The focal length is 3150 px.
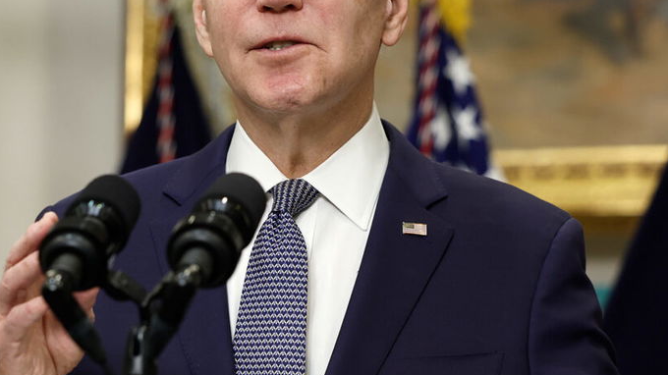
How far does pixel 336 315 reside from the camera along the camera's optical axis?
201 inches

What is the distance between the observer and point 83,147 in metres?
12.7

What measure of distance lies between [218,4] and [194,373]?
74cm

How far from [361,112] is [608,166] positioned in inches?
231

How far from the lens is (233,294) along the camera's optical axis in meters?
5.20

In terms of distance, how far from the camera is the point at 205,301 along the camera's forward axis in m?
5.07

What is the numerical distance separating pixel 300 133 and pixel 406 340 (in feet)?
1.92

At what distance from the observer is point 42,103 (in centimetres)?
1282

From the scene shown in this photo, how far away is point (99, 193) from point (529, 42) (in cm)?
809

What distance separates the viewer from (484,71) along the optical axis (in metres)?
11.9

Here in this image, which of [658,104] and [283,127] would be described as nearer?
[283,127]

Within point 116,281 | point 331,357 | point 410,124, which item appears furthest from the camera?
point 410,124

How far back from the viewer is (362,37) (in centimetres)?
541

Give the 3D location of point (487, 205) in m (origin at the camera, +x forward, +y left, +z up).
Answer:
(5.37, -0.26, -0.03)

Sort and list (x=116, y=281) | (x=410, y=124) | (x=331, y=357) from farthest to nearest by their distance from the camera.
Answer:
(x=410, y=124), (x=331, y=357), (x=116, y=281)

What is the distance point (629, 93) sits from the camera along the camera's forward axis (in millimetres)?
11428

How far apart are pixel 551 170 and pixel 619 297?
1.38 metres

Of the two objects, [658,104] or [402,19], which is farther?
[658,104]

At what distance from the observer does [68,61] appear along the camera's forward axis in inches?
504

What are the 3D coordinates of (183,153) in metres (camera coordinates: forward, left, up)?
(11.63, 0.56, 0.13)

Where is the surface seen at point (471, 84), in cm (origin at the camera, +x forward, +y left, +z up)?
(1099, -48, 36)

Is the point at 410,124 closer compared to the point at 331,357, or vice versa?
the point at 331,357

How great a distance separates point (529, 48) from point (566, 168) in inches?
22.9
